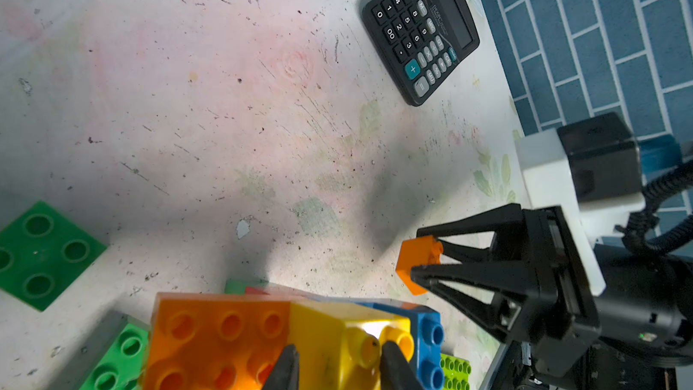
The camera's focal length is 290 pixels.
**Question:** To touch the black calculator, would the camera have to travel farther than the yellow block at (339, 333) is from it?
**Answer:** yes

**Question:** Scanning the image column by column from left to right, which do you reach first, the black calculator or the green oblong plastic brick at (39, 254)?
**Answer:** the green oblong plastic brick

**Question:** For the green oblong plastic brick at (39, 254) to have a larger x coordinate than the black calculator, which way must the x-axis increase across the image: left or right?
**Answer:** left

